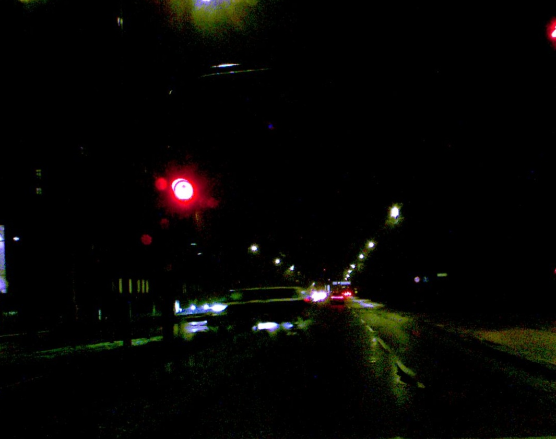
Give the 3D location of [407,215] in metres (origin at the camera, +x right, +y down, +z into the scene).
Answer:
(14.87, -0.47, 56.02)

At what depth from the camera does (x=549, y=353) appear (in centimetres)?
1125

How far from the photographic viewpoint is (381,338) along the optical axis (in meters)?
15.9

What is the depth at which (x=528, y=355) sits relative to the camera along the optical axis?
1107 cm

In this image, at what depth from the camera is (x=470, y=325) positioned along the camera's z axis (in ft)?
65.4

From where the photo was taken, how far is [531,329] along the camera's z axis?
17184 mm

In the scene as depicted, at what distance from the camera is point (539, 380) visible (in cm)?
795

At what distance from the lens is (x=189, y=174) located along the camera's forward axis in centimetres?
922

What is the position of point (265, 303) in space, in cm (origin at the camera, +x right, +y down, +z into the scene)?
(-42, 382, 2336)

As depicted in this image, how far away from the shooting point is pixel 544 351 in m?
11.7

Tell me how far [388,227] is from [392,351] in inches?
1790

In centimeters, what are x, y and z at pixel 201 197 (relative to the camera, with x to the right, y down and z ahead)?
(-125, -35, 916)

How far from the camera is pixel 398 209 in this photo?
52744mm
